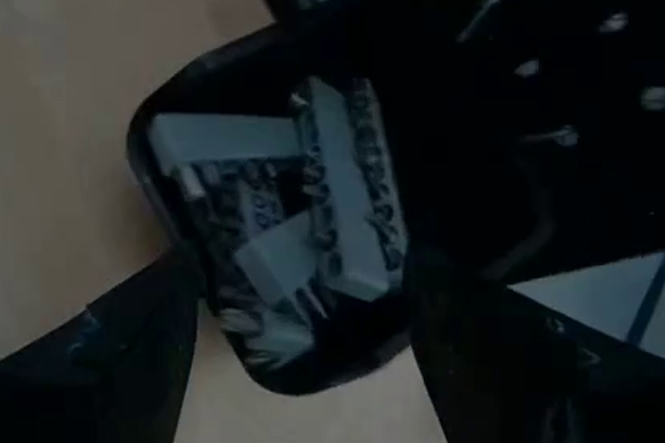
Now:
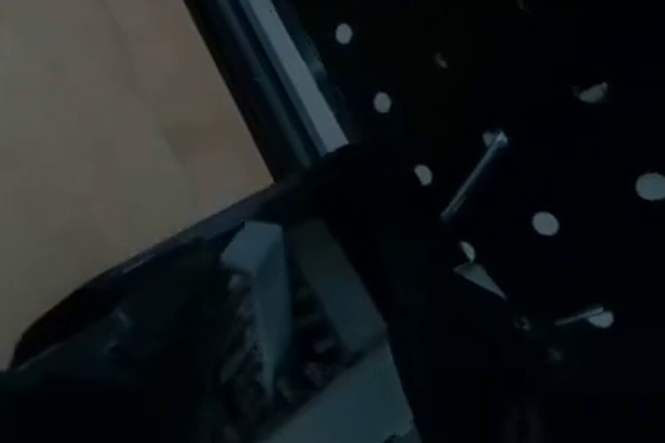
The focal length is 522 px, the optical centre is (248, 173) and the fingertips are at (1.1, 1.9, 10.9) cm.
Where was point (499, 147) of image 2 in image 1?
[492, 5]
